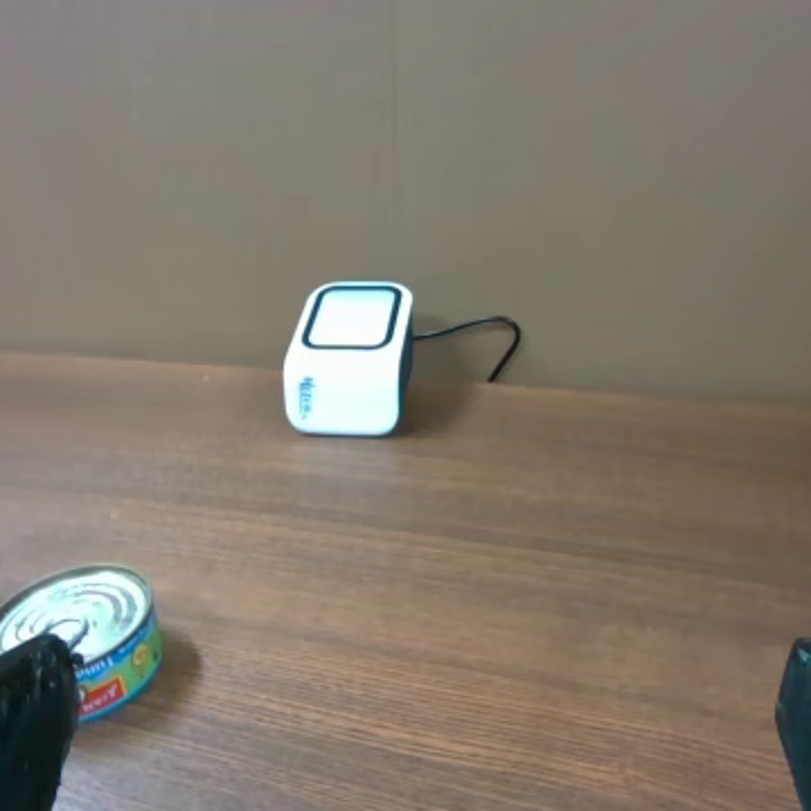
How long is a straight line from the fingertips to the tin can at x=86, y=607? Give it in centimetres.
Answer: Roughly 29.9 centimetres.
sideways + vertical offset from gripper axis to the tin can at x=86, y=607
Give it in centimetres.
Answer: Left 16.1 centimetres and down 15.7 centimetres.
